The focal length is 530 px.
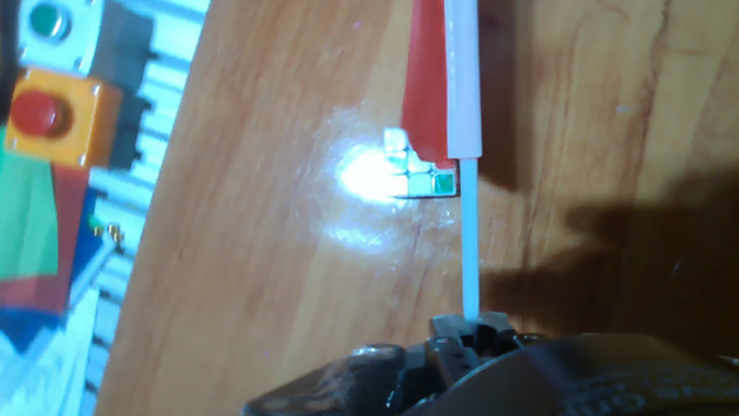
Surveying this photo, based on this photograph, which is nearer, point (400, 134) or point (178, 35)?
point (400, 134)

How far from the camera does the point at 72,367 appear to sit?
521 mm

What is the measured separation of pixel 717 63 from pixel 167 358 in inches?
21.49

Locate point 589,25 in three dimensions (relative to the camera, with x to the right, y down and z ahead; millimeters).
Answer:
(185, -153, 447)

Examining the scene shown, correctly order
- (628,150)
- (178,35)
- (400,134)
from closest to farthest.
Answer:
1. (400,134)
2. (628,150)
3. (178,35)

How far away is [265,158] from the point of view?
0.491 m

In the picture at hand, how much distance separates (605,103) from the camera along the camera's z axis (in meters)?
0.447

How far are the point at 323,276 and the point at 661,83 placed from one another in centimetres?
33.1

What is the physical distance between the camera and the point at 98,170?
1.690 feet

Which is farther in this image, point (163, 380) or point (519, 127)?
point (163, 380)

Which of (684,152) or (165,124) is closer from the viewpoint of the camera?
(684,152)

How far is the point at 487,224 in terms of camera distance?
1.515ft

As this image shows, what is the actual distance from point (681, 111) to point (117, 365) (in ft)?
1.818

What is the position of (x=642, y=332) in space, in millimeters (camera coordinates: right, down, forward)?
(229, 105, 446)

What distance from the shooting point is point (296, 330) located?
48.9cm

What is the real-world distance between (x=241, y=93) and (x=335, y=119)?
9.2 centimetres

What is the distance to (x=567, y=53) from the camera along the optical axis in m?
0.450

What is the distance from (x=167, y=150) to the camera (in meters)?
0.505

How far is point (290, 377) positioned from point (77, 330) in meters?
0.215

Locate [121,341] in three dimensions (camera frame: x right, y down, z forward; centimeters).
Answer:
(-23.6, 12.7, 51.4)

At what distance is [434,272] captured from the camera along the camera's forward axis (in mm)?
470

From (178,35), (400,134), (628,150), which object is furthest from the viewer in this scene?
(178,35)

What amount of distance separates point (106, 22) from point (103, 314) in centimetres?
26.7
